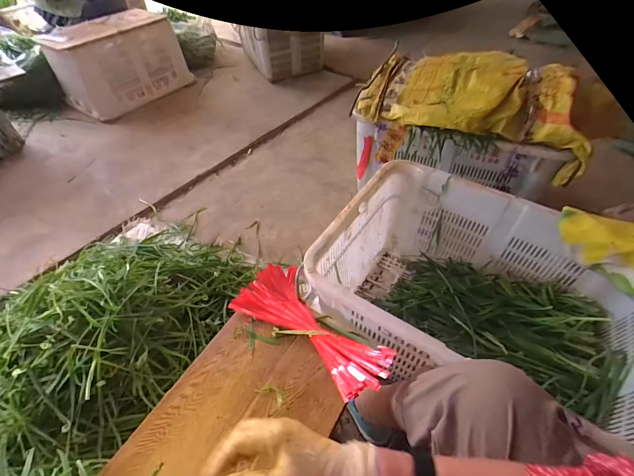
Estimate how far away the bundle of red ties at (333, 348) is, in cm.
69.7
